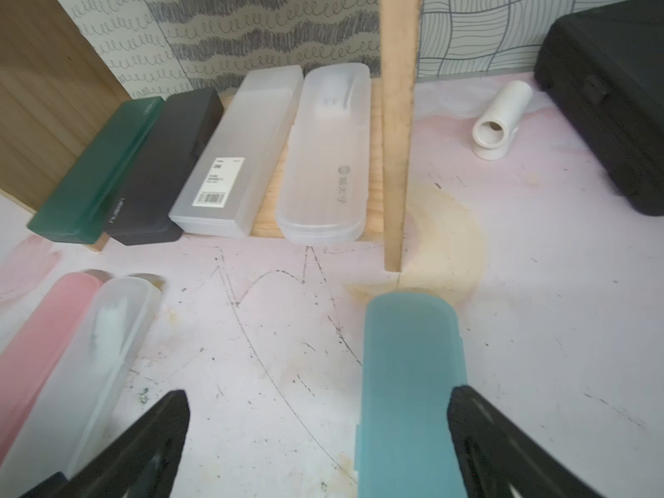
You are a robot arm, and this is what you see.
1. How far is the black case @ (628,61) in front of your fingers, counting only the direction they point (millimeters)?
240 mm
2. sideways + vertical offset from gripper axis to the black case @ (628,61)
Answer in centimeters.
28.7 cm right and 11.4 cm up
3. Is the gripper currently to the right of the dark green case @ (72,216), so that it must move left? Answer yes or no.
yes
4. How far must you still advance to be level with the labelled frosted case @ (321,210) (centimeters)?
14.6 cm
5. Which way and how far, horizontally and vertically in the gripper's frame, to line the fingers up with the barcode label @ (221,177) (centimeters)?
8.8 cm left and 2.5 cm up
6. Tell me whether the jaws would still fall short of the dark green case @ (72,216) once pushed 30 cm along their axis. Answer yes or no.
no
